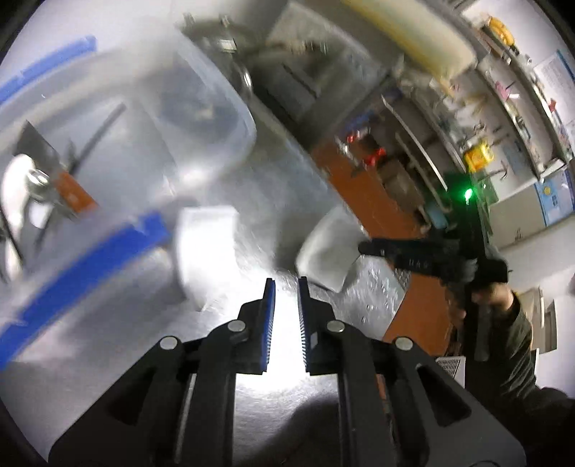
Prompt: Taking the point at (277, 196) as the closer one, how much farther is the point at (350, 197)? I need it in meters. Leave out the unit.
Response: 1.300

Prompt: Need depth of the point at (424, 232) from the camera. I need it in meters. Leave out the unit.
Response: 1.896

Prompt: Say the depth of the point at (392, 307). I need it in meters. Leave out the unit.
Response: 0.318

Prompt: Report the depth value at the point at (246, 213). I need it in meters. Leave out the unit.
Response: 0.255

